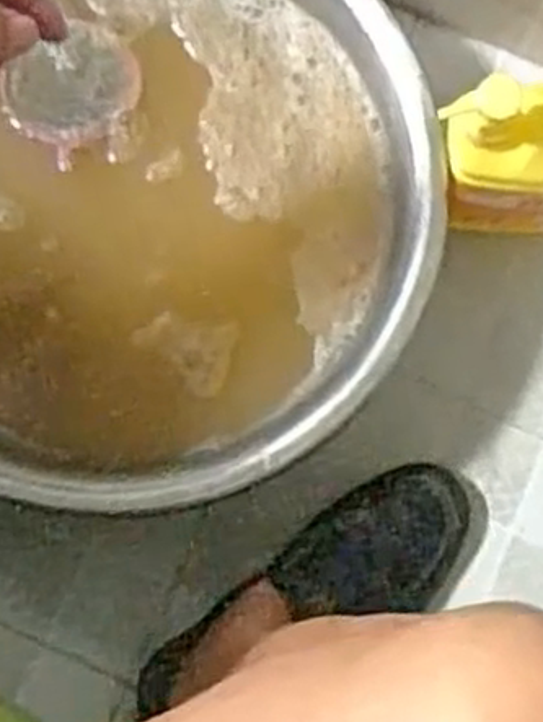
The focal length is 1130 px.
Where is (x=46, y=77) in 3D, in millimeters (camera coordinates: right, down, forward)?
(-175, -220, 854)

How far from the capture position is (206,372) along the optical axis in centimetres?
81.4

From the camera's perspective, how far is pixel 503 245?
0.893 m

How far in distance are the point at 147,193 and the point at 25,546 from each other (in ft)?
1.000

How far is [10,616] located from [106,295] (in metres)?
0.280

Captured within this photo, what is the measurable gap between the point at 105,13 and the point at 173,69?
0.244ft

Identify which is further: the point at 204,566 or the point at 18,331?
the point at 204,566

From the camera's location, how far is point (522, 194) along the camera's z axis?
0.789 metres

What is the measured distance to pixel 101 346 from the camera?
0.828 m

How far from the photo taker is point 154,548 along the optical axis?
3.042 ft

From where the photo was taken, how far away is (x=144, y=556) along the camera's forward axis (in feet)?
3.044

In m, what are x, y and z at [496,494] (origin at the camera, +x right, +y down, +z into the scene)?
(0.176, 0.102, 0.905)

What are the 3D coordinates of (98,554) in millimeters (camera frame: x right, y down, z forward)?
(-138, 152, 930)

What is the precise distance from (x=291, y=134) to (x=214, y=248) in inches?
4.08

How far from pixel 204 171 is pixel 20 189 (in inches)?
5.65

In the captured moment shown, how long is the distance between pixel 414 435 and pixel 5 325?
33.0 centimetres

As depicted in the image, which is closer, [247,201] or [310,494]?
[247,201]

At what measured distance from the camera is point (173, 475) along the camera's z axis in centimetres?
77.2

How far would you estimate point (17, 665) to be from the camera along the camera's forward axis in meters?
0.934

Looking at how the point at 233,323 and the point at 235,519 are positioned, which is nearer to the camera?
the point at 233,323

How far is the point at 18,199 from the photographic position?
0.855 m
